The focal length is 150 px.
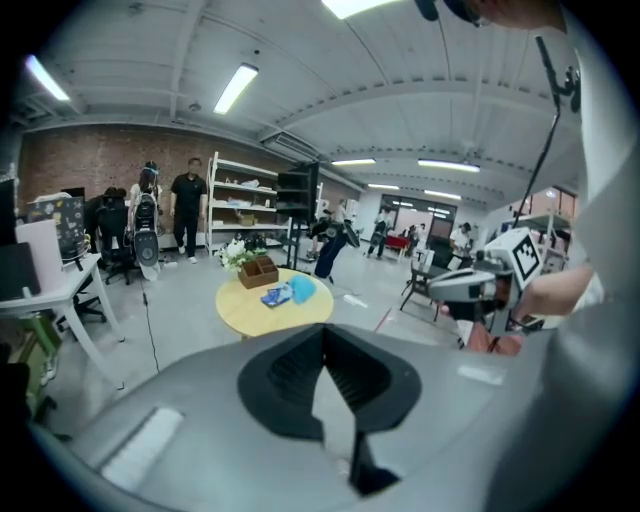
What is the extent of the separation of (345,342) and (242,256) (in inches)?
32.26

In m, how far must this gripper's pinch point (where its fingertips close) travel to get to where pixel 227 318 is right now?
0.599

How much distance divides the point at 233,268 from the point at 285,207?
178.4 centimetres

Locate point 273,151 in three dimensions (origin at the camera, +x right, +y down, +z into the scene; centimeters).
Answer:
(-128.1, -261.0, 353.8)

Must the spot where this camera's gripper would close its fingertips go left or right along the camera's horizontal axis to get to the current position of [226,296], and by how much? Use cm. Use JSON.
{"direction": "left", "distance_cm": 46.4}

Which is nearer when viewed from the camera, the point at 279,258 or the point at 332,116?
the point at 332,116

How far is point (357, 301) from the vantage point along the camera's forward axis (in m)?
2.089

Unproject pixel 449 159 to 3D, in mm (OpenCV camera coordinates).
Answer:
(2598, -1812, 2234)

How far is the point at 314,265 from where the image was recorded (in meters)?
3.214

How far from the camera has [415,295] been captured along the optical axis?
249.1 cm

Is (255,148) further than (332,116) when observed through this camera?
Yes

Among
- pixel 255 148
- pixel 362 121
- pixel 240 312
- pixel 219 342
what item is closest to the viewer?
pixel 240 312

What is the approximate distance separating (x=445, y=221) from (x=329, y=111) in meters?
5.409

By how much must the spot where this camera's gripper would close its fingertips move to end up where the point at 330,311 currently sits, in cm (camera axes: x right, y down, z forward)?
(3.6, 24.6, 57.4)

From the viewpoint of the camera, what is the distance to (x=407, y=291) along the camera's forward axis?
8.509ft

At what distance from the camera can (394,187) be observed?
16.960 feet

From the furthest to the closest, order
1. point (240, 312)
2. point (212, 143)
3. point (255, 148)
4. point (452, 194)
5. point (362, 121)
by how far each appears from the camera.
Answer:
point (452, 194)
point (255, 148)
point (212, 143)
point (362, 121)
point (240, 312)

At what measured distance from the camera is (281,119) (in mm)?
2471

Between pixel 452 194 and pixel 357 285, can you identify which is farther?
pixel 452 194

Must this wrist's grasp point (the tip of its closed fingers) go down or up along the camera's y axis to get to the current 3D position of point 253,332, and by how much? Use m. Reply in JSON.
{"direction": "down", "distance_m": 0.255}

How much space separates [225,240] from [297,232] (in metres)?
1.987

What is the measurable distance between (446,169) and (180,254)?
656.2 cm

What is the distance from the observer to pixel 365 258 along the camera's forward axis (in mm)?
4371

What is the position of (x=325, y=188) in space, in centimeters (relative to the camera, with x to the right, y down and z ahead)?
(14.8, -214.3, 514.5)

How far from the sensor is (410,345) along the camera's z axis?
6.3 centimetres

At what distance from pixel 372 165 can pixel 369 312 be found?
4.532 meters

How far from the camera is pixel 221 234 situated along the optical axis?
10.008 ft
